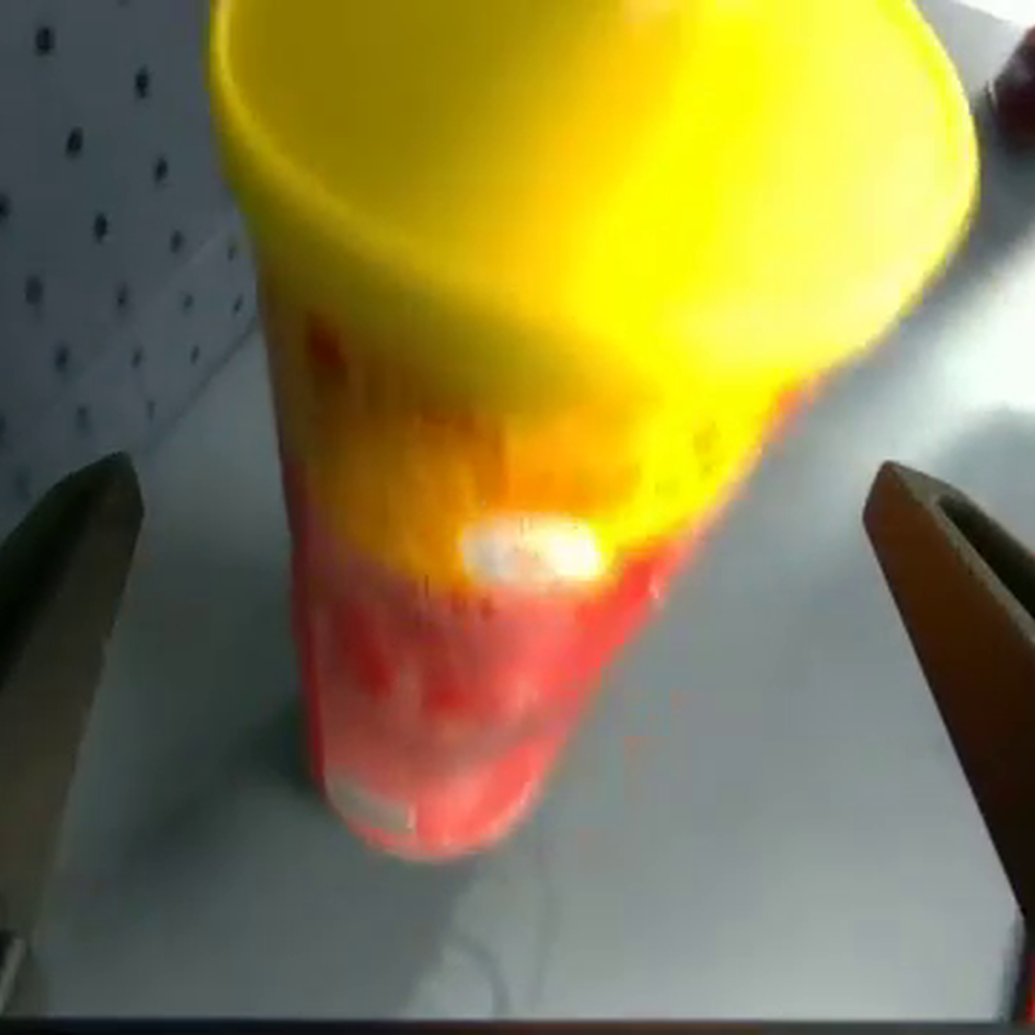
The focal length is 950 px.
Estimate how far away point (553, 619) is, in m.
0.12
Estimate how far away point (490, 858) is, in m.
0.25
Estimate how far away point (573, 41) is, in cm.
8.1
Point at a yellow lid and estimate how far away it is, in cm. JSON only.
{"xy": [665, 173], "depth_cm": 7.7}
